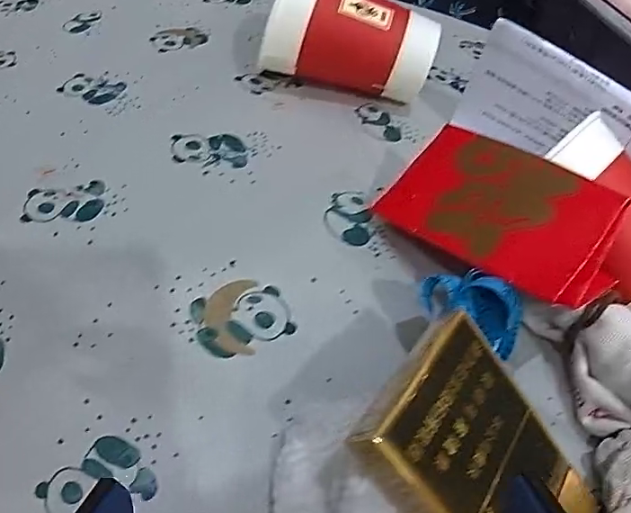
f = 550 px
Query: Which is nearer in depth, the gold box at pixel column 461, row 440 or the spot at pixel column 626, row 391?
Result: The gold box
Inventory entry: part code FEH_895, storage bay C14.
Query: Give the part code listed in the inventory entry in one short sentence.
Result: The part code is FEH_895.
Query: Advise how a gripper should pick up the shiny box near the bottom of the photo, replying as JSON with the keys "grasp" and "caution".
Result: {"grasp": "close the jaws gently on two opposite sides", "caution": "avoid crushing the box or scratching its shiny surface"}
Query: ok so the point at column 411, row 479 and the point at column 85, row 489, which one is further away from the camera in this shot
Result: The point at column 85, row 489
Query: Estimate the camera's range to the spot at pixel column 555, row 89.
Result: About 0.246 metres
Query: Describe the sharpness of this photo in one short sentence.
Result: The photo is somewhat soft and grainy, so the fine print is hard to read.
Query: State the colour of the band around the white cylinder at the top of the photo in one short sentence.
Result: The band around the cylinder is red.
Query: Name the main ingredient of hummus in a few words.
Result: Cooked chickpeas
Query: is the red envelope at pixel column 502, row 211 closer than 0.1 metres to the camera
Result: No
